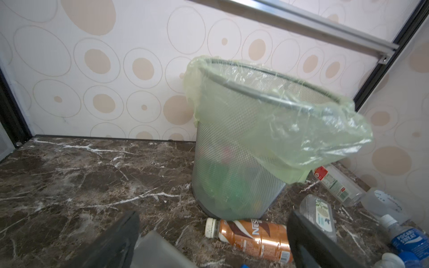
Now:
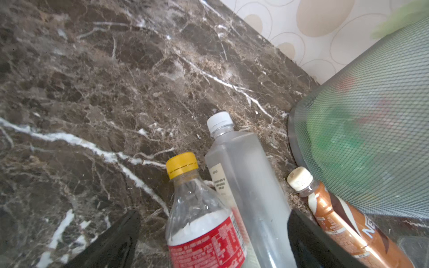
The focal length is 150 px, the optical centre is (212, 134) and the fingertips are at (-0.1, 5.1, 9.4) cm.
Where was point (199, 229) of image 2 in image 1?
out of view
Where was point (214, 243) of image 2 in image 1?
out of view
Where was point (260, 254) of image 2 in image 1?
out of view
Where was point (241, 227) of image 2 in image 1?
out of view
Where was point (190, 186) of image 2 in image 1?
out of view
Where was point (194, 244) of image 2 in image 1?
out of view
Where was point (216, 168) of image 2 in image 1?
out of view
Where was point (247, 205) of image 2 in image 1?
out of view
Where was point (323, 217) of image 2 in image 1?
[234, 243]
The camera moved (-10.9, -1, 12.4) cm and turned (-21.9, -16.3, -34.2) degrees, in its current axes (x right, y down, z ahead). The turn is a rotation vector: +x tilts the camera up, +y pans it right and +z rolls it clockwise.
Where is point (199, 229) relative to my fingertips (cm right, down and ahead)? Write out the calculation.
Match in image 1: out of view, so can't triangulate
Estimated depth ≈ 11.1 cm
Right of the camera ≈ -1.0 cm
Down from the camera ≈ 6.6 cm
From the fingertips = (right, down, depth) - fingertips = (-1.0, 6.6, 11.1) - (-0.1, 5.1, 9.4) = (-0.9, 1.5, 1.7) cm
Between the fingers? no
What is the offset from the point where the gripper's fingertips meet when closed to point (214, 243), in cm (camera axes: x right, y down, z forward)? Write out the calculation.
Match in image 1: out of view, so can't triangulate
Estimated depth ≈ 10.9 cm
Right of the camera ≈ 0.1 cm
Down from the camera ≈ 7.5 cm
From the fingertips = (right, down, depth) - fingertips = (0.1, 7.5, 10.9) - (-0.1, 5.1, 9.4) = (0.2, 2.4, 1.5) cm
Between the fingers? no
